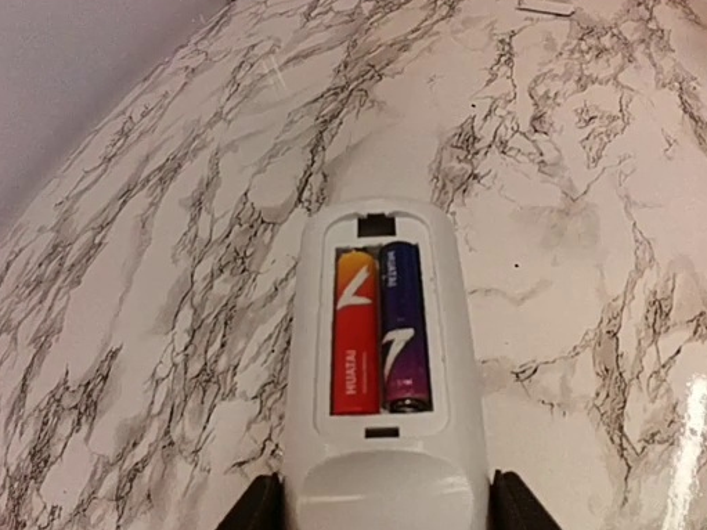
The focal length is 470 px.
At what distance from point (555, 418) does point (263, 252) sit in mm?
208

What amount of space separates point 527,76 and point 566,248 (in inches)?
6.98

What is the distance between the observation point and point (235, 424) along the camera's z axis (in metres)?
0.242

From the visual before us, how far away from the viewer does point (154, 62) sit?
24.41 inches

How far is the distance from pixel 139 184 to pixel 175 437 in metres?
0.265

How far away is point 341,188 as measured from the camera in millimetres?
324

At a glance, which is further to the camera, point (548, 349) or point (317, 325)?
point (548, 349)

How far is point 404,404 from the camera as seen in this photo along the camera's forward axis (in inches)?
3.65

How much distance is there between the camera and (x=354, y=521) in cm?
7.8

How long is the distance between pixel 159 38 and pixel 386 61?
42.6cm

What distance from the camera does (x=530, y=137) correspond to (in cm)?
30.2

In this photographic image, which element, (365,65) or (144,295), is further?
(365,65)

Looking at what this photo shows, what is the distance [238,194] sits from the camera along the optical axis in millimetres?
356

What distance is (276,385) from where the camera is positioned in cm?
24.9

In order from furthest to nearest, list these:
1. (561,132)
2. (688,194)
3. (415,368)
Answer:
(561,132), (688,194), (415,368)

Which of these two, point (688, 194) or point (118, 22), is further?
point (118, 22)

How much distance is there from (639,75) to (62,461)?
1.706 feet

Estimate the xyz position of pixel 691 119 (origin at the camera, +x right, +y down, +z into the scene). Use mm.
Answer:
(245, -106, 268)

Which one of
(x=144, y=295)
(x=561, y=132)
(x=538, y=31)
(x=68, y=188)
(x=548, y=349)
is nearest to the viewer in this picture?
(x=548, y=349)

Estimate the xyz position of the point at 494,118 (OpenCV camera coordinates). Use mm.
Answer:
(103, -108, 323)

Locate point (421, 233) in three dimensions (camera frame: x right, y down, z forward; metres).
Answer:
(0.018, -0.008, 0.122)

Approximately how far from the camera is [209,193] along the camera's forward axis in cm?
37.0

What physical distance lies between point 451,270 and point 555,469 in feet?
0.415
